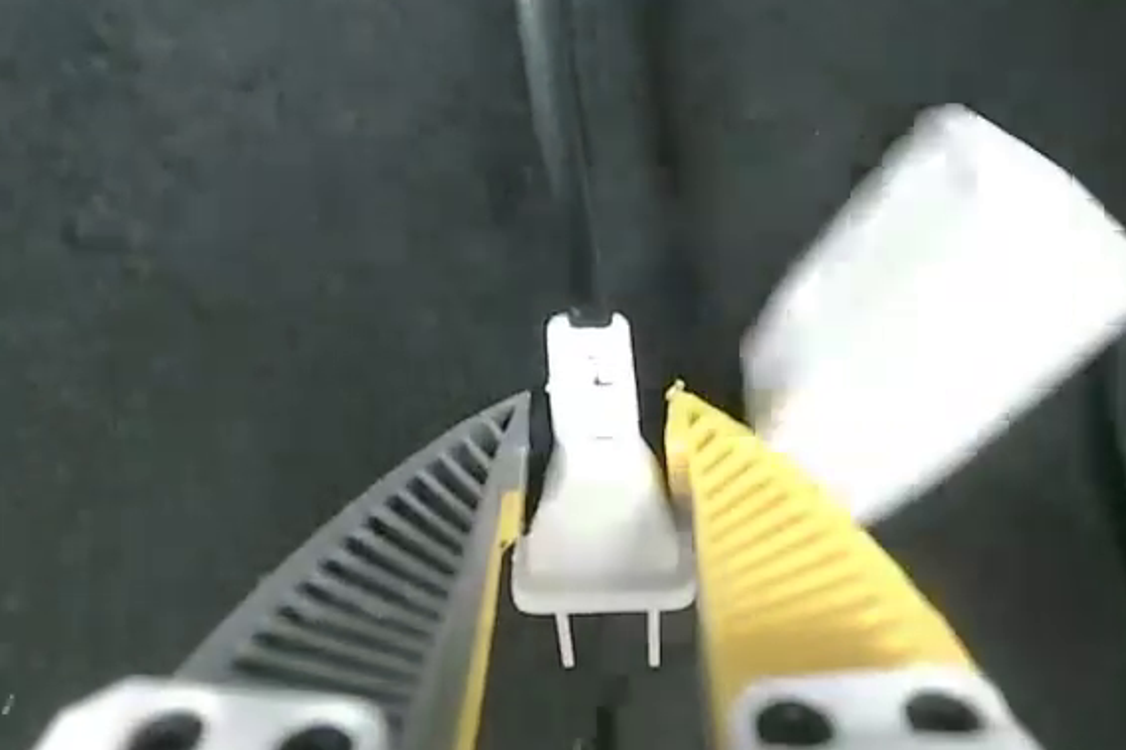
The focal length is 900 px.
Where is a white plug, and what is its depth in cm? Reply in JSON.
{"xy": [603, 550], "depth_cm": 11.5}
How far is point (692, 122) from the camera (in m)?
0.122
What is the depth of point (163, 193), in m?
0.127
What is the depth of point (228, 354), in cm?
13.9
